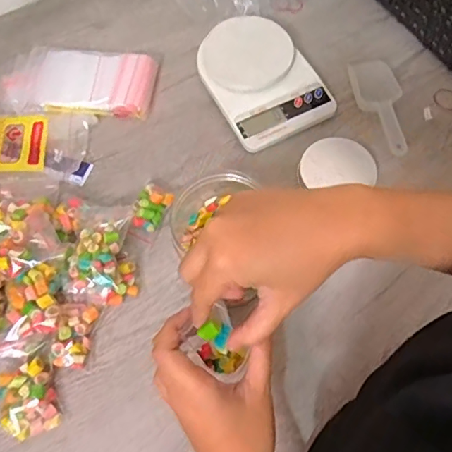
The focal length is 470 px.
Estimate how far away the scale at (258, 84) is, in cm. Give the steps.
Edges: (225, 20), (296, 133)
Real size ≈ 16.8 cm
Size in pixels = √((296 − 225)² + (133 − 20)²) = 133 px
Distance = focal length × real size ÷ size in pixels = 470 × 16.8 ÷ 133 = 59.4 cm
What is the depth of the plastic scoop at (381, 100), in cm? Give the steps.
Edges: (367, 61), (398, 156)
Real size ≈ 12.1 cm
Size in pixels = √((398 − 367)² + (156 − 61)²) = 100 px
Distance = focal length × real size ÷ size in pixels = 470 × 12.1 ÷ 100 = 56.9 cm
